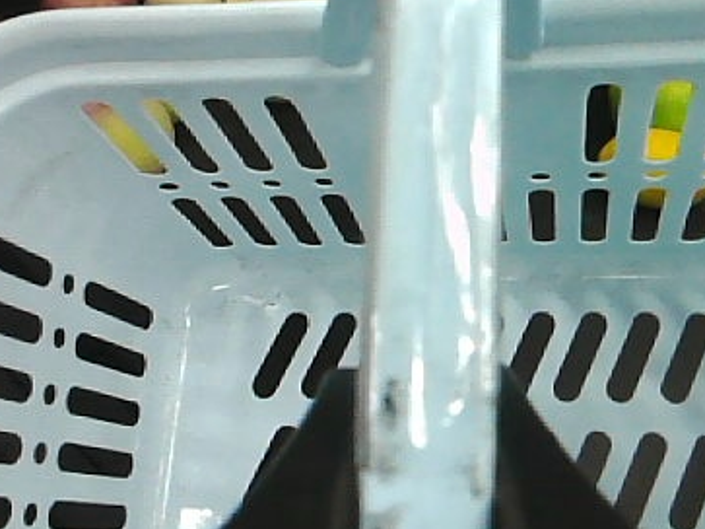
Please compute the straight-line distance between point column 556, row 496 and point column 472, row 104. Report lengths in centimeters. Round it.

I'd say 4 centimeters.

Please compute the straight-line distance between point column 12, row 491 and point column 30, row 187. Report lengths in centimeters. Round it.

I'd say 8 centimeters.

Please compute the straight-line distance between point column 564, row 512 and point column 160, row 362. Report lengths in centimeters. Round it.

I'd say 27 centimeters.

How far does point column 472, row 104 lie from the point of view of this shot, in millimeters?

It's about 102 millimeters away.

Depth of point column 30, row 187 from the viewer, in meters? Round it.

I'd say 0.27 meters.

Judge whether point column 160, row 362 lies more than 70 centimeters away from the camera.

No.

